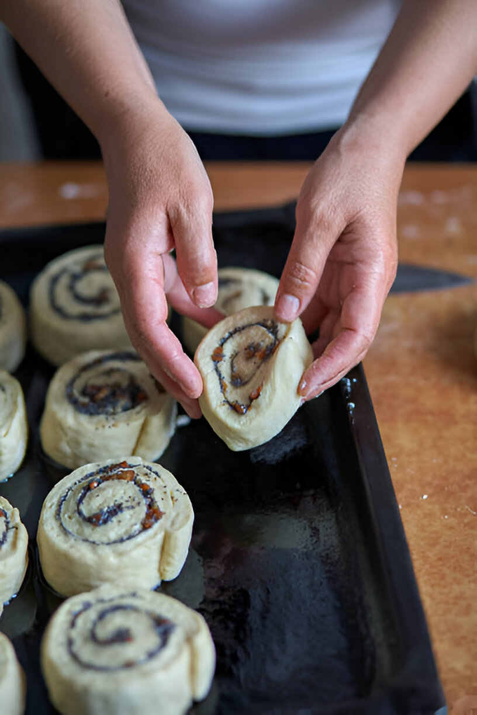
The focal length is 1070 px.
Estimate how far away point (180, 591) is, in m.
0.507
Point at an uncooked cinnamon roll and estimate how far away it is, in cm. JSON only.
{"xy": [114, 527], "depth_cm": 50.7}
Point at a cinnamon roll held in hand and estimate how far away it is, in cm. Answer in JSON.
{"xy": [251, 375], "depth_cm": 54.2}
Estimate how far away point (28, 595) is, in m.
0.507
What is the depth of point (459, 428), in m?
0.601
